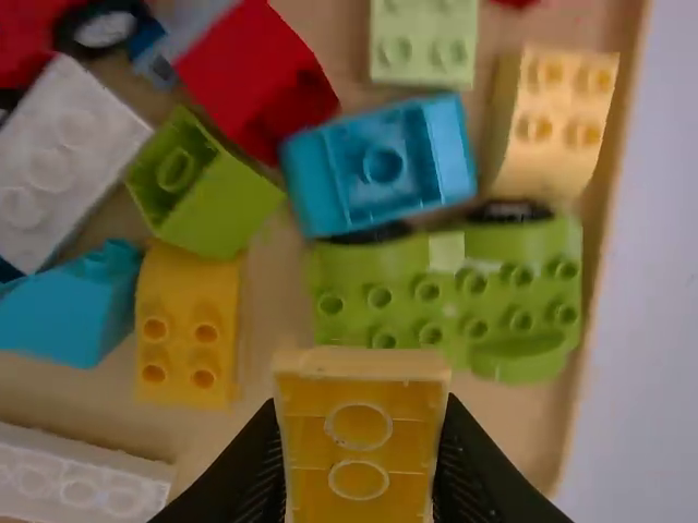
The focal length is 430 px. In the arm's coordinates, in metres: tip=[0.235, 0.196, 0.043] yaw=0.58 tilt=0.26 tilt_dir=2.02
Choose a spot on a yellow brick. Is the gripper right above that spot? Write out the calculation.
Yellow brick: at (360, 376)
Spot straight below the gripper: (360, 420)
Gap right in the picture ≈ 0.000 m
Gap up in the picture ≈ 0.019 m
Picture right, in the arm's axes = (cos(yaw), sin(yaw)) = (cos(0.58), sin(0.58)) = (0.836, 0.548)
Picture up, in the arm's axes = (-sin(yaw), cos(yaw)) = (-0.548, 0.836)
Move = gap right * picture right + gap up * picture up = 0.000 * (0.836, 0.548) + 0.019 * (-0.548, 0.836) = (-0.010, 0.016) m
Target = tip + move = (0.235, 0.196) + (-0.010, 0.016) = (0.225, 0.212) m
Distance to move = sqrt((-0.010)^2 + 0.016^2) = 0.019 m
Lined up (within 0.02 m)? 0.019 < 0.02, so yes
